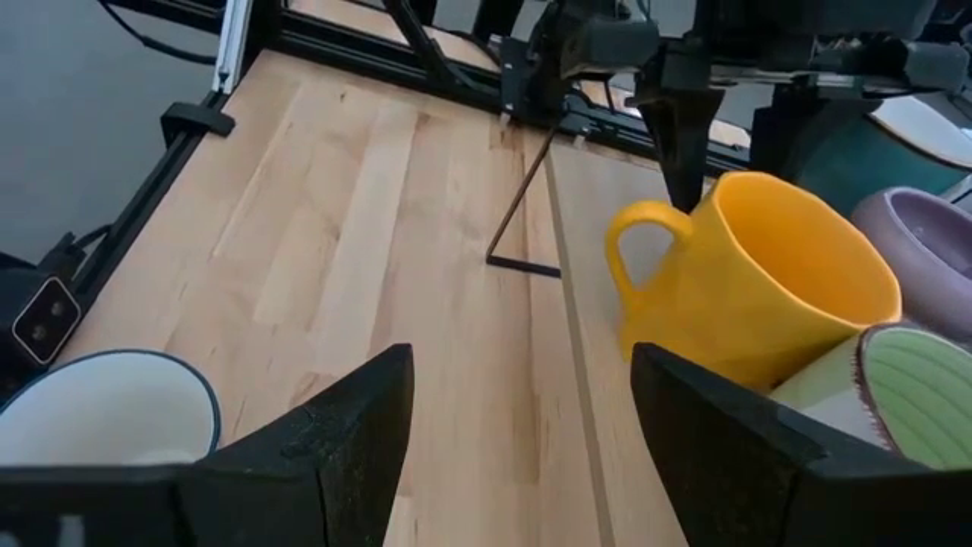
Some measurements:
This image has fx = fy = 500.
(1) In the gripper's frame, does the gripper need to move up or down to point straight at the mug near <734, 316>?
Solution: down
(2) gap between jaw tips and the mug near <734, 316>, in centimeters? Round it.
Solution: 14 centimeters
